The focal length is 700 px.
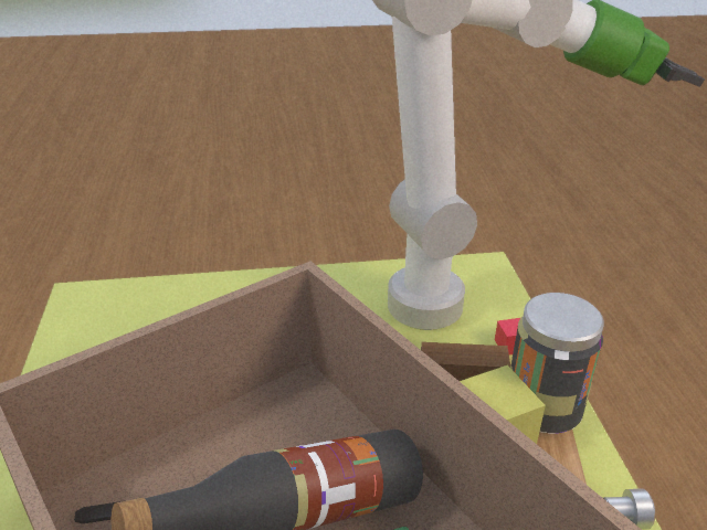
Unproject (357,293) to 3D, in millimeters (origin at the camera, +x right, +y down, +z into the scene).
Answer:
(5, 33, 835)

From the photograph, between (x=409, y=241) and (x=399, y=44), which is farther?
(x=409, y=241)

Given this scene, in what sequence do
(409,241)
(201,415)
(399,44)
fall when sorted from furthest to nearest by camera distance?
(409,241), (201,415), (399,44)

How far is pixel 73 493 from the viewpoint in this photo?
0.594 metres

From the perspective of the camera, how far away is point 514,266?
7.909 feet

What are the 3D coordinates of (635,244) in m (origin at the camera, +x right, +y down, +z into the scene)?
(1.014, -0.073, 2.532)

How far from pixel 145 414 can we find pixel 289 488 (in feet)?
0.639

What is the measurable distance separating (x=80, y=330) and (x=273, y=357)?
0.237m

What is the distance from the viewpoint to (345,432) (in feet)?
2.137

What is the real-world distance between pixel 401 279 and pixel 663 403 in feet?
4.516

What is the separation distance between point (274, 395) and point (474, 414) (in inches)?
9.37

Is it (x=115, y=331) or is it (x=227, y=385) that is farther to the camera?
(x=115, y=331)

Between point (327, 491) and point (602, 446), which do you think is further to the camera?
point (602, 446)

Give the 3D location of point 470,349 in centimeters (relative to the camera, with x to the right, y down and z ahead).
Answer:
(11.9, 8.6, 71.8)

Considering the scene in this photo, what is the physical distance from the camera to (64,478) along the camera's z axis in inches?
23.74

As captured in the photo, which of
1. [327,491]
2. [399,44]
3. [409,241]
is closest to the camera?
[327,491]

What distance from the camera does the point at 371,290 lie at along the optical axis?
2.751 feet

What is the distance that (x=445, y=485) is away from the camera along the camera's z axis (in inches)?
23.22

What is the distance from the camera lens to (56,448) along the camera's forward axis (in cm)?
58.3

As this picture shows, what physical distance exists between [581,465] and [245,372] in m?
0.319

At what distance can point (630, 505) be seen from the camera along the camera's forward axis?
1.834 feet

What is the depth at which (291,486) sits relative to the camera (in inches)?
19.40

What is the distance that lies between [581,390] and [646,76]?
1.180 feet
